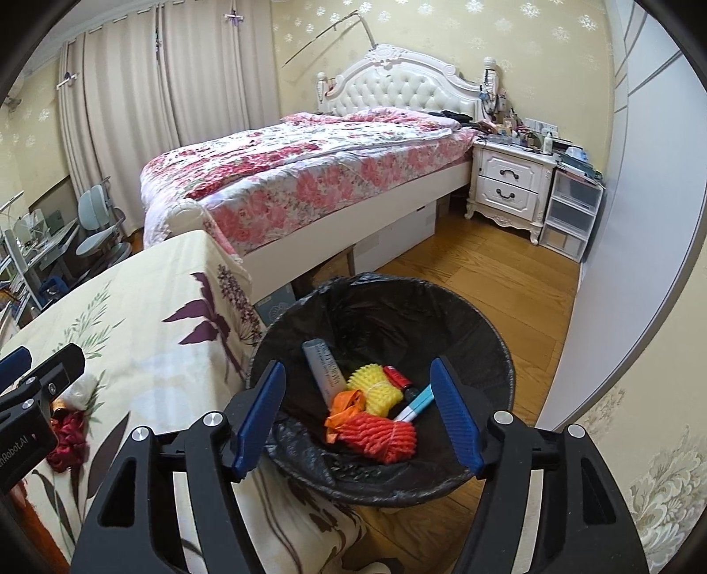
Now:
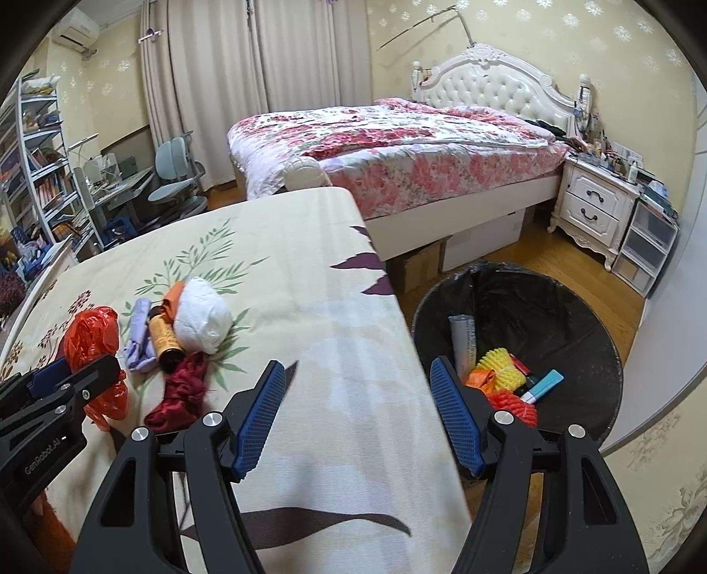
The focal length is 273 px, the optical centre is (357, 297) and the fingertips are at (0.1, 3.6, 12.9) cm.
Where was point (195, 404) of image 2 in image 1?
[78, 451]
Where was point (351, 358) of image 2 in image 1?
[162, 406]
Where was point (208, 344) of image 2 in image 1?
[77, 402]
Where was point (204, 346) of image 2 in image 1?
[75, 404]
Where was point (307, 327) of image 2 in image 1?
[137, 382]
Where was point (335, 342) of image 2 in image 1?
[153, 393]
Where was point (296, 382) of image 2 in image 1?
[128, 429]
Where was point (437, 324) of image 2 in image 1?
[288, 353]
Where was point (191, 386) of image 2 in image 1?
[75, 436]
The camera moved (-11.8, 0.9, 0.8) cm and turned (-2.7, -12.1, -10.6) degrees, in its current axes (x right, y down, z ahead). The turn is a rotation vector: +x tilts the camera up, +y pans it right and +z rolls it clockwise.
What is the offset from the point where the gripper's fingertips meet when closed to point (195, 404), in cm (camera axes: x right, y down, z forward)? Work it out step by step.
Match in image 1: (78, 451)
Lens distortion: too large to triangulate
Depth by eye ≈ 13.3 cm
Right of the camera ≈ -9.7 cm
Down from the camera ≈ 6.4 cm
From the fingertips = (right, down, depth) - fingertips = (-9.7, 6.4, 13.3) - (0.1, 3.6, 12.9) = (-9.8, 2.8, 0.4) cm
Between the fingers? no
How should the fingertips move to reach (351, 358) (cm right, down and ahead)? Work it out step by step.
Match in image 1: (162, 406)
Lens distortion: too large to triangulate
Depth by eye ≈ 17.5 cm
Right of the camera = (x - centre x) · depth / focal length = (351 - 357) · 17.5 / 273 = -0.4 cm
Down from the camera = (y - centre y) · depth / focal length = (358 - 297) · 17.5 / 273 = 3.9 cm
From the fingertips = (right, down, depth) - fingertips = (-0.4, 3.9, 17.5) - (0.1, 3.6, 12.9) = (-0.5, 0.3, 4.6) cm
Between the fingers? no
